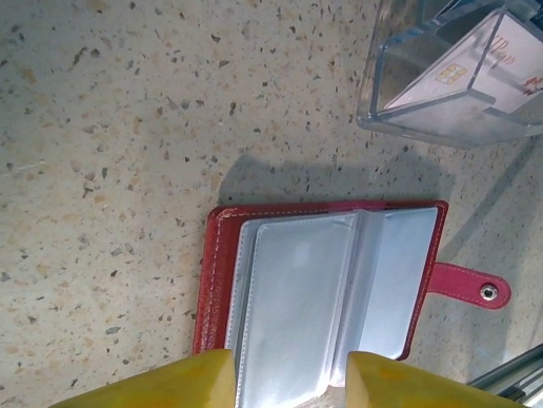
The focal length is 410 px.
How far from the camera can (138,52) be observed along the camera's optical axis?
0.115m

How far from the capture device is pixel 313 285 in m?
0.174

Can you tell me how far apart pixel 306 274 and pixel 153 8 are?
11.0 cm

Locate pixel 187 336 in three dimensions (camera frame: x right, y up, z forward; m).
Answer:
(-0.031, -0.049, 0.151)

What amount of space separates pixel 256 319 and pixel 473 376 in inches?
12.20

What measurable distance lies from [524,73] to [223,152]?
140mm

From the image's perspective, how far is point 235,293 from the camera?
0.149 metres

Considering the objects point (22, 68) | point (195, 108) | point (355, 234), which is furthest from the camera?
point (355, 234)

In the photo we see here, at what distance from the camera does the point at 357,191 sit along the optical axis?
19.0cm

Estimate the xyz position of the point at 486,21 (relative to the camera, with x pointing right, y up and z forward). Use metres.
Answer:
(0.074, 0.062, 0.140)

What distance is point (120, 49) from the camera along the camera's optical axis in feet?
0.368

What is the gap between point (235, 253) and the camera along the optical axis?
0.475 feet

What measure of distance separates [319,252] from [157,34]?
10.1 cm

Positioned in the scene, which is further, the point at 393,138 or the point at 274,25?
the point at 393,138

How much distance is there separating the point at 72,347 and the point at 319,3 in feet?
0.464

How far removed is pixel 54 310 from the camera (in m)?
0.119

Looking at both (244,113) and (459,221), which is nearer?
(244,113)

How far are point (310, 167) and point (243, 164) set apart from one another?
0.110 ft

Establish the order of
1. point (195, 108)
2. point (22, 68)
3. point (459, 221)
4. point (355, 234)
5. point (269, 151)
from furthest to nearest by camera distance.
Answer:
point (459, 221) → point (355, 234) → point (269, 151) → point (195, 108) → point (22, 68)

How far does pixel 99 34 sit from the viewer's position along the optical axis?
0.355 feet

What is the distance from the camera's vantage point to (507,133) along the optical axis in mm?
201

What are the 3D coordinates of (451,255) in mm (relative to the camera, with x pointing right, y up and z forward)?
(122, -35, 270)

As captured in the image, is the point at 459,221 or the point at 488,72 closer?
the point at 488,72
